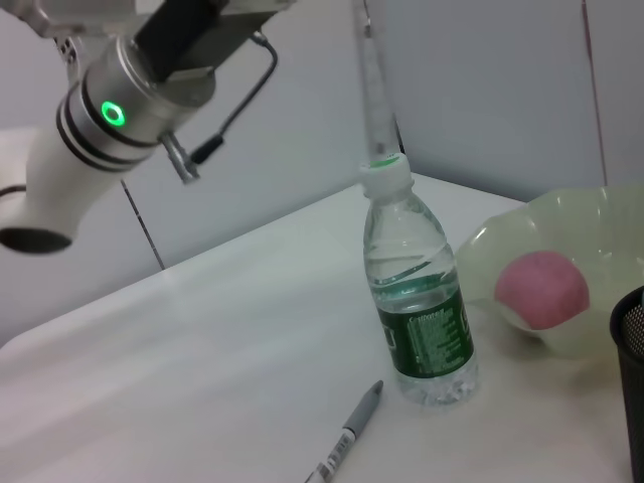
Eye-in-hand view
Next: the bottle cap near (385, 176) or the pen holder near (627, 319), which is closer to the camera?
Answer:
It's the pen holder.
